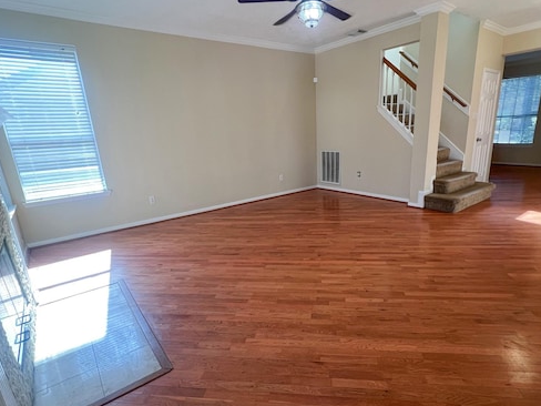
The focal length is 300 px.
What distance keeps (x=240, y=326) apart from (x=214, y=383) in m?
0.47

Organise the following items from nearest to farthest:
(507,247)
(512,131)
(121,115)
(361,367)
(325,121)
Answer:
(361,367) < (507,247) < (121,115) < (325,121) < (512,131)

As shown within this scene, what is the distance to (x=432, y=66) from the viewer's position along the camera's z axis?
3.86 m

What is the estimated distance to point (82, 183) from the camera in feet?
13.1

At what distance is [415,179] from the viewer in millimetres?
4359

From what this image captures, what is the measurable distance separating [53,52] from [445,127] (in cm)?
582

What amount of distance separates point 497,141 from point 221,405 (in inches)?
392

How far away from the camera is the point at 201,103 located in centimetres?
469

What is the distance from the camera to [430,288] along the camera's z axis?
225 cm

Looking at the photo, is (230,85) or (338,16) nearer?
(338,16)

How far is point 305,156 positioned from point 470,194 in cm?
304

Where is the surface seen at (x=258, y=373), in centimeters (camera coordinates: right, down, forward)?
(-6, 94, 160)

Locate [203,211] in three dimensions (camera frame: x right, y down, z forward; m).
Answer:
(-1.07, 0.15, 4.98)

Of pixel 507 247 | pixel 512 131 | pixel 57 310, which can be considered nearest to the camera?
pixel 57 310

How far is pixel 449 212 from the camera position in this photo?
4014 millimetres

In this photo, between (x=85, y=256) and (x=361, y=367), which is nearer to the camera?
(x=361, y=367)

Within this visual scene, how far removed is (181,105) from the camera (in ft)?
14.9

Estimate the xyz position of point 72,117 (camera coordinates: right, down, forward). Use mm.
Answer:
(-2325, -1004, 3828)

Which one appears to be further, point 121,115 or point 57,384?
point 121,115

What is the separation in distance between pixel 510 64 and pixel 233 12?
7.96 metres

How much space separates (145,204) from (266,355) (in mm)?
3374

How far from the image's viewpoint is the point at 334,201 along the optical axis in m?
5.18

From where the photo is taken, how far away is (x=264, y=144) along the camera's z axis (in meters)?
5.48
